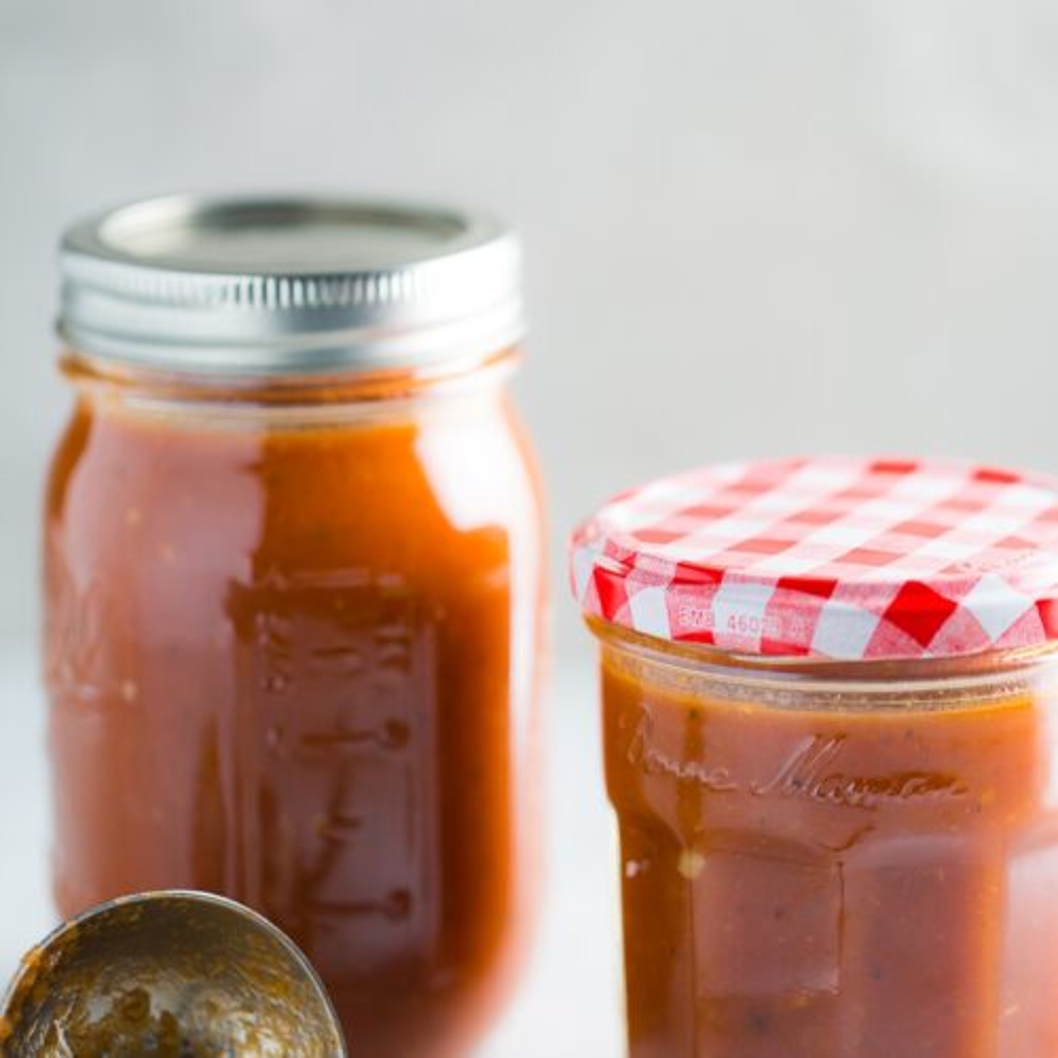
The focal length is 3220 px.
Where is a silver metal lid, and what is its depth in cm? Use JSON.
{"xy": [288, 284], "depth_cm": 50.8}
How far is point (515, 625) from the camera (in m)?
0.539
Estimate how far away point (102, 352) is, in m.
0.523
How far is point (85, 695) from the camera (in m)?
0.538
